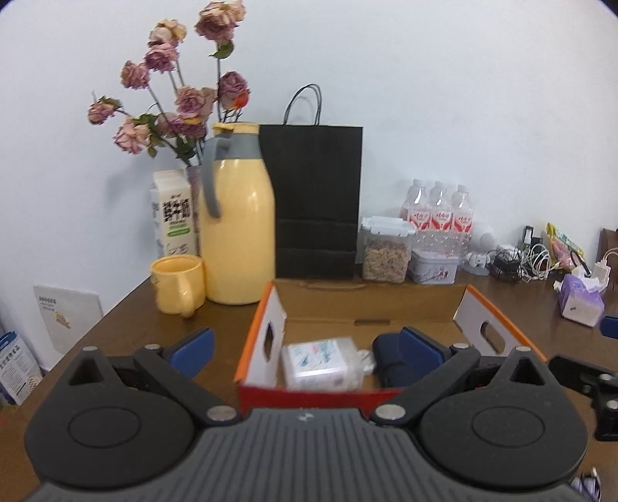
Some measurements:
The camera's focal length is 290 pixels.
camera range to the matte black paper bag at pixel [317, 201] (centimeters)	59
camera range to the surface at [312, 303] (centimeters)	44
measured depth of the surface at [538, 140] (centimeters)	62
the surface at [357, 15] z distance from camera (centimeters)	53
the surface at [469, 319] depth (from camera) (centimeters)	40
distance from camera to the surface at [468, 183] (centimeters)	67
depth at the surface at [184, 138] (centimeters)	55
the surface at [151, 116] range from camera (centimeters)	50
